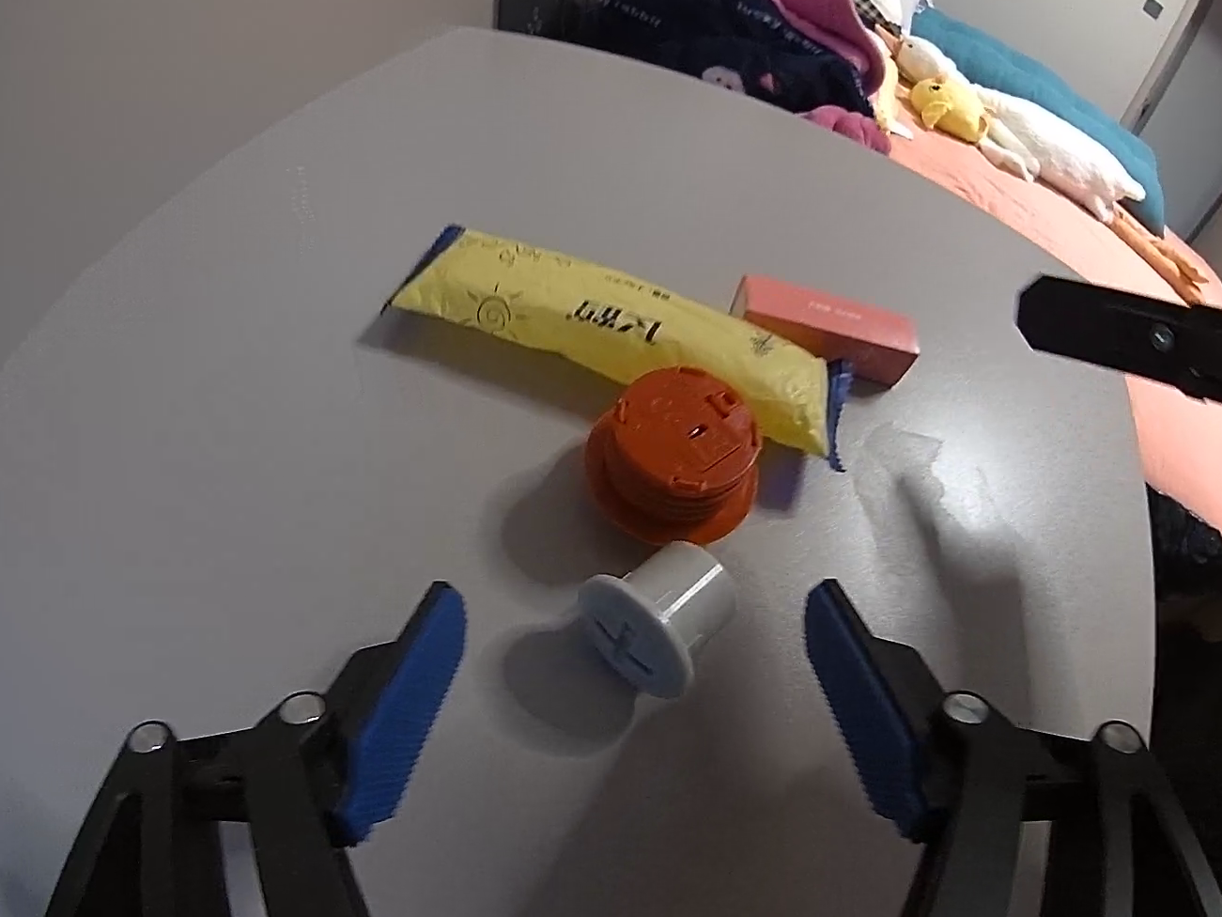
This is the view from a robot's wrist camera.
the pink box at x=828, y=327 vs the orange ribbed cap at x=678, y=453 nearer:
The orange ribbed cap.
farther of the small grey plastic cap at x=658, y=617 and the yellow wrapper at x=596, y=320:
The yellow wrapper.
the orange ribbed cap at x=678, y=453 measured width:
4.4 cm.
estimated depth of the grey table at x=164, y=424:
14.2 cm.
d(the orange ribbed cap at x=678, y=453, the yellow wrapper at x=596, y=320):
5.1 cm.
